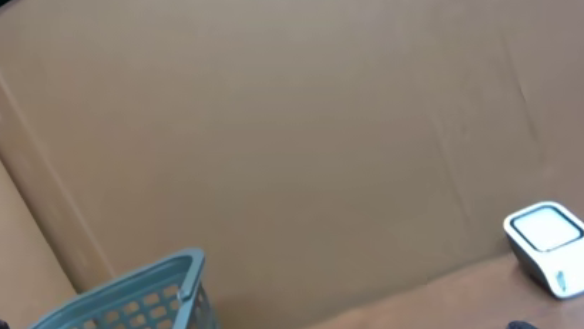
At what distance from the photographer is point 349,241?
33.59 inches

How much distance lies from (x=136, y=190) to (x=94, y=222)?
12.0 cm

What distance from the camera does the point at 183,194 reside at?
850mm

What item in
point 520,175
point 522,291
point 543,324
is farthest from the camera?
point 520,175

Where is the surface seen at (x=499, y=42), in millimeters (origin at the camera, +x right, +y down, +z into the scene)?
(318, -189, 755)

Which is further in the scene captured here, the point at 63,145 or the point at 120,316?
the point at 63,145

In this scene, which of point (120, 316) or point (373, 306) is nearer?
point (120, 316)

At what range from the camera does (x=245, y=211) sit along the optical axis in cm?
85.1

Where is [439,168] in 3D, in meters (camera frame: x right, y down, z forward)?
(0.246, 0.008, 0.809)

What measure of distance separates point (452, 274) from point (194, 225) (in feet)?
1.566

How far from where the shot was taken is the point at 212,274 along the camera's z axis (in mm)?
891

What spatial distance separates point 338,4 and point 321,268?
46.4cm

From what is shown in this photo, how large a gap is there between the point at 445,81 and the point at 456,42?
6.2cm

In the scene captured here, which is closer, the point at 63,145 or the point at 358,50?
the point at 358,50

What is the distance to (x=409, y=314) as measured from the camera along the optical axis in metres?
0.785

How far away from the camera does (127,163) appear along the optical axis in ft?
2.761

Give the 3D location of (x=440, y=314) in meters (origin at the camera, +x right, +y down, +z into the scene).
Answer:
(0.236, 0.240, 0.754)

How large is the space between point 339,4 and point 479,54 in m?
0.232

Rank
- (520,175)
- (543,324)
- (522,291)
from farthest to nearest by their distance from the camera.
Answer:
(520,175), (522,291), (543,324)

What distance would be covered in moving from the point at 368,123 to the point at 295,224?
0.223m

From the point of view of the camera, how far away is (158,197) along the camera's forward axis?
2.808ft

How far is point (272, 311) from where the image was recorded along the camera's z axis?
0.904 meters

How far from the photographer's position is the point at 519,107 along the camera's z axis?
0.779m
